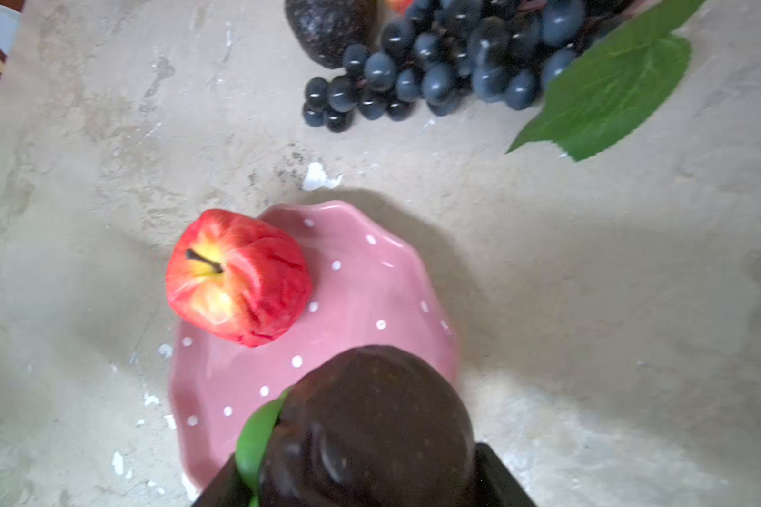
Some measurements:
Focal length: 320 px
In the real world, how wide is the red apple?
The red apple: about 7.4 cm.
I'm trying to figure out if the red apple or the dark brown fruit is closer to the camera. Which?
The closer one is the dark brown fruit.
how far apart the dark brown fruit @ (374, 435) and the red apple @ (238, 276)
roughly 10.7 cm
